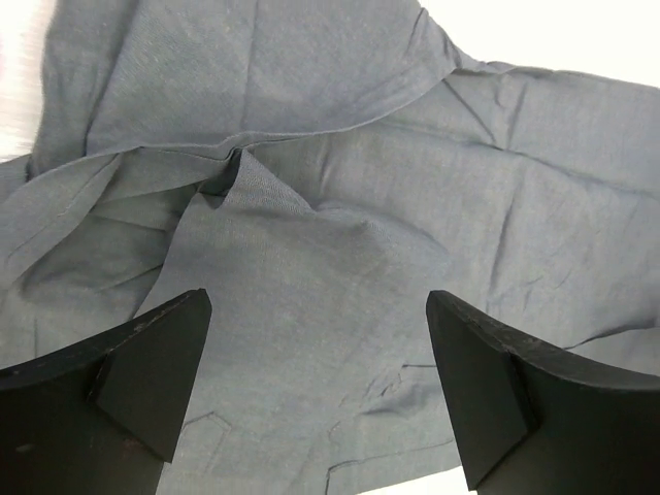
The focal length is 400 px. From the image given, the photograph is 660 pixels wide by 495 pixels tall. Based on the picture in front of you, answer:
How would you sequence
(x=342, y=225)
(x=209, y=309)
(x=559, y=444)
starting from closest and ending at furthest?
(x=559, y=444), (x=209, y=309), (x=342, y=225)

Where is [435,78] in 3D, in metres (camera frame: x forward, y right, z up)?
(0.255, 0.065, 0.111)

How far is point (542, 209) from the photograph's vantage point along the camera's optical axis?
325mm

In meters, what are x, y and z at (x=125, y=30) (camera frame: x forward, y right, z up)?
(0.184, -0.096, 0.103)

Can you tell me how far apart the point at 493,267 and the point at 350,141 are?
0.156 meters

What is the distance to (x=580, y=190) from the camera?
340 millimetres

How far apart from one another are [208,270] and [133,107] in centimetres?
8.8

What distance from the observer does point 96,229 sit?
19.1cm

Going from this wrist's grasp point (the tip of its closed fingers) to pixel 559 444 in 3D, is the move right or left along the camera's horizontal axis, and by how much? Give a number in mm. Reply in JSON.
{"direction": "right", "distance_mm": 43}

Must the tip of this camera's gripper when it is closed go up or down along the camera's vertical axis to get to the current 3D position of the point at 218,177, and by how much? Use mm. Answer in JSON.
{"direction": "up", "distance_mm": 53}

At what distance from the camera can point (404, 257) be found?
0.887 feet

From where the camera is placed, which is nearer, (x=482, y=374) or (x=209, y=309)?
(x=482, y=374)

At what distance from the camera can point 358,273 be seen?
0.851 ft

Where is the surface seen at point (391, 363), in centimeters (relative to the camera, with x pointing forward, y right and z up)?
(28.6, 4.2, -7.8)

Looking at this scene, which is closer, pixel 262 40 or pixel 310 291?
pixel 262 40

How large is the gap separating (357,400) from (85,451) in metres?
0.222

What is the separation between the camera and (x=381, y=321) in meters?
0.275

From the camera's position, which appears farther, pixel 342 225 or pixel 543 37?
pixel 543 37

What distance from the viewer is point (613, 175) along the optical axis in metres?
0.358

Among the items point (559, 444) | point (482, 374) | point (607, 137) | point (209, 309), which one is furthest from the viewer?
point (607, 137)

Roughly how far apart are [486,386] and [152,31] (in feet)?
0.670

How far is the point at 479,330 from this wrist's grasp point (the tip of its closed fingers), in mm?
65

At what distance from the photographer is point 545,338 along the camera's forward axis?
35.6cm

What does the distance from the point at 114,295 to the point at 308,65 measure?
0.159 m

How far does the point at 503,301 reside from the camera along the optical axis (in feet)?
1.064

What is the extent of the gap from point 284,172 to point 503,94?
0.572 feet

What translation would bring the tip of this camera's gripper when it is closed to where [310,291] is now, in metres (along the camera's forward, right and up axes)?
(0.099, -0.008, -0.007)
